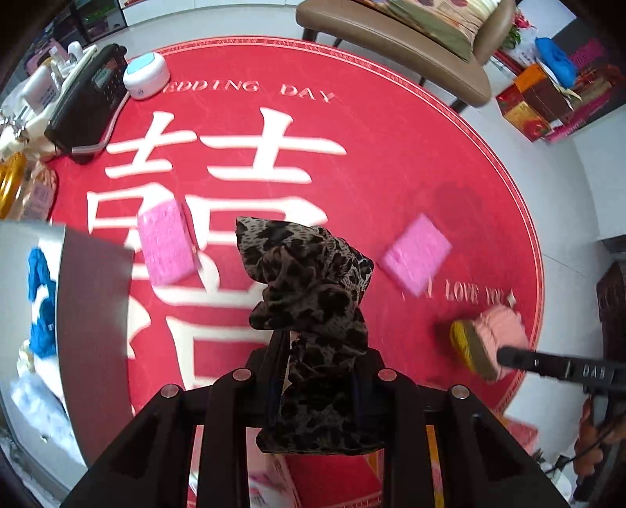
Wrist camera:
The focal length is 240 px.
Which has the larger distance to the camera, the spot at pixel (x=479, y=354) or the spot at pixel (x=332, y=336)? Answer: I think the spot at pixel (x=479, y=354).
Which has the larger distance to the camera, the spot at pixel (x=287, y=314) or the spot at pixel (x=190, y=330)? Answer: I think the spot at pixel (x=190, y=330).
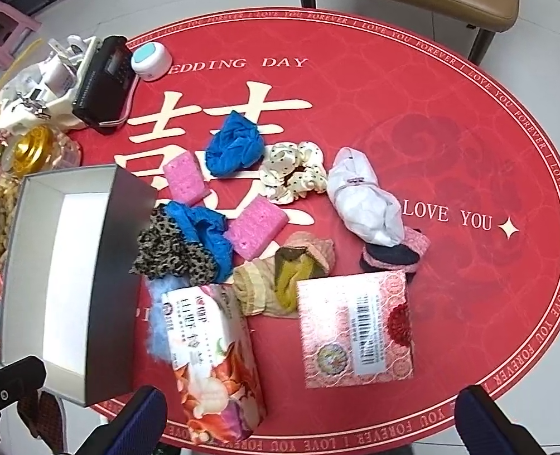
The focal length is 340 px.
Which has the larger distance to the camera, the spot at pixel (x=331, y=38) or the spot at pixel (x=264, y=415)? Answer: I think the spot at pixel (x=331, y=38).
Which has the larger distance to the camera, the spot at pixel (x=369, y=354) or the spot at pixel (x=418, y=64)? Answer: I think the spot at pixel (x=418, y=64).
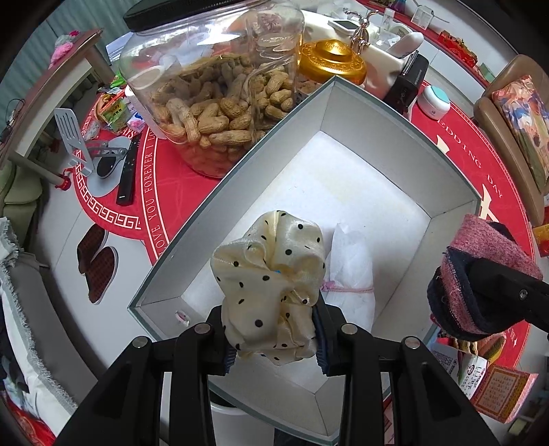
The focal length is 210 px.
Which has the larger distance to the camera, the spot at pixel (x=255, y=410) or the spot at pixel (x=341, y=202)? Answer: I think the spot at pixel (x=341, y=202).
Which has the larger distance to the camera, the spot at pixel (x=300, y=120) or the spot at pixel (x=425, y=249)? Answer: I think the spot at pixel (x=425, y=249).
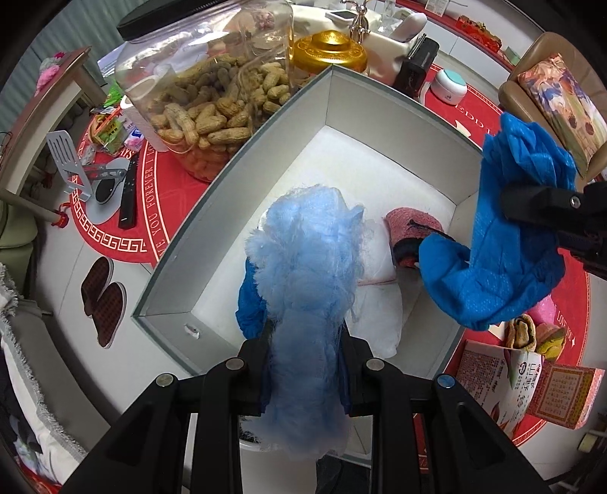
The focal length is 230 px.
Which has the larger distance to the camera, the spot at pixel (x=308, y=213) or the spot at pixel (x=359, y=129)? Answer: I think the spot at pixel (x=359, y=129).
Which has the larger distance to the camera, the spot at pixel (x=246, y=83) or the spot at pixel (x=138, y=243)? Answer: I think the spot at pixel (x=138, y=243).
